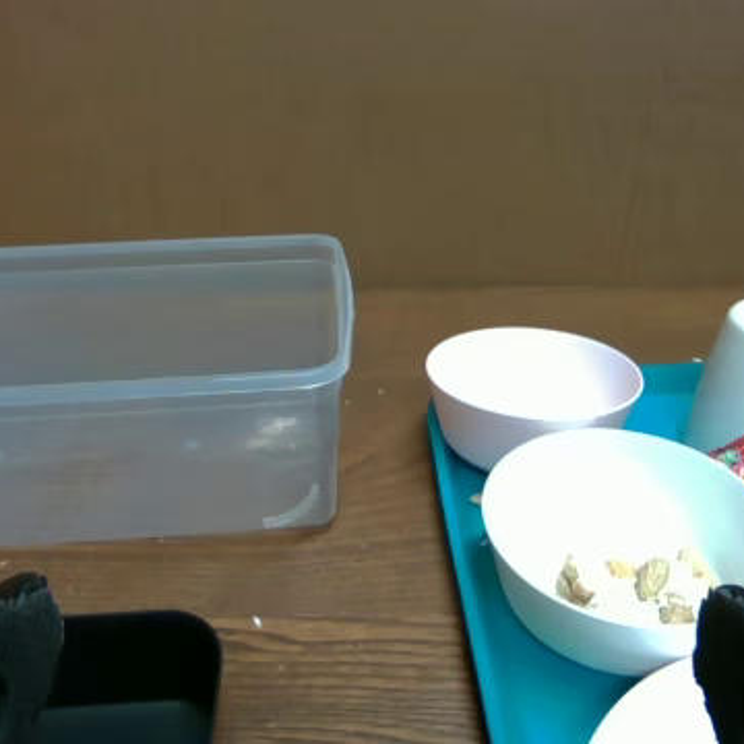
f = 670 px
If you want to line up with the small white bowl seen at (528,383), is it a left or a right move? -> right
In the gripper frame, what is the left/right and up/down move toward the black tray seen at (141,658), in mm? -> 90 mm to the left / 138 mm down
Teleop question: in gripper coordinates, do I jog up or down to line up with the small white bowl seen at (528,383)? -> down
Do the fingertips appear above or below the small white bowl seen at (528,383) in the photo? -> below
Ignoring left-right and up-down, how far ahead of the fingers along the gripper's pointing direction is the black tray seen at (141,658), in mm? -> 110 mm
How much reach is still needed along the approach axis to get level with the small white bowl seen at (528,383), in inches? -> 12.1 in
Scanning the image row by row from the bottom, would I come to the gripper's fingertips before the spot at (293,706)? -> no
